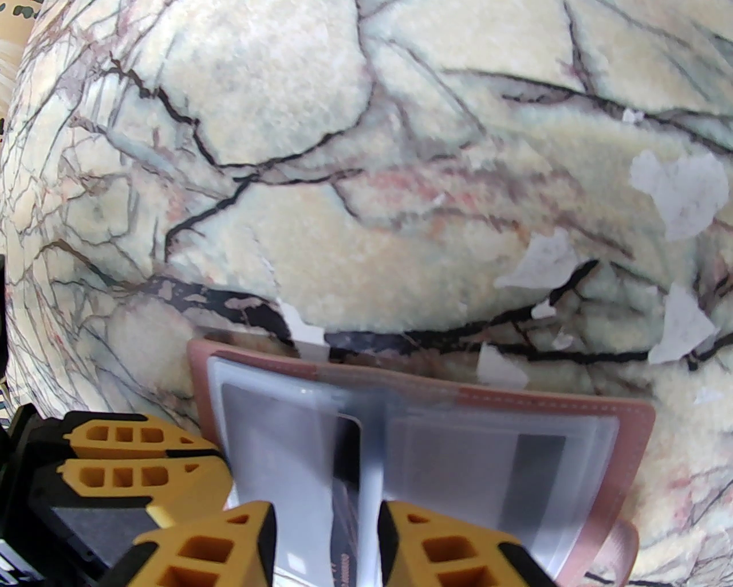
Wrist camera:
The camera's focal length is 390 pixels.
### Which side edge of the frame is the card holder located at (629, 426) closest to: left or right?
right

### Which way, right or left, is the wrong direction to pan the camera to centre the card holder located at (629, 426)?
left

